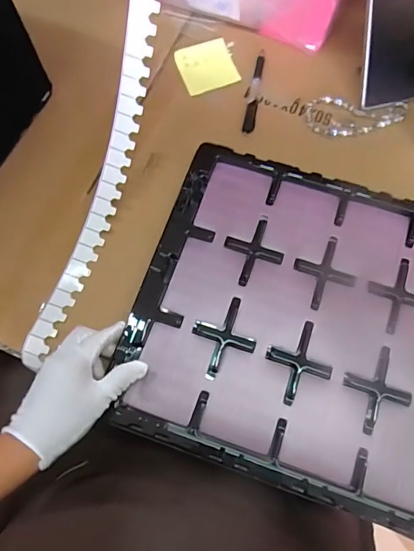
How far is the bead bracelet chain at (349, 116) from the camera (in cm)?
56.2
